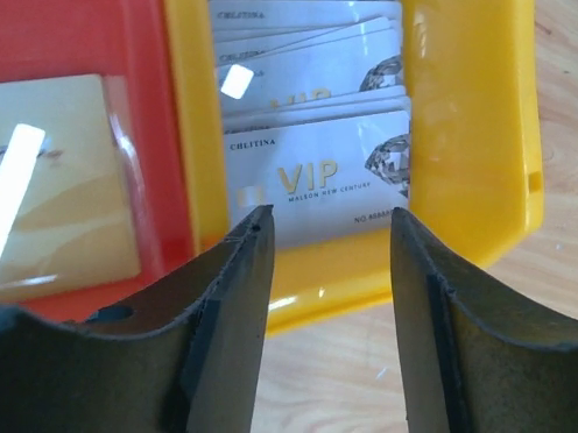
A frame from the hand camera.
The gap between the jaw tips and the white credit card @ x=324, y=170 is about 2.7 inches.
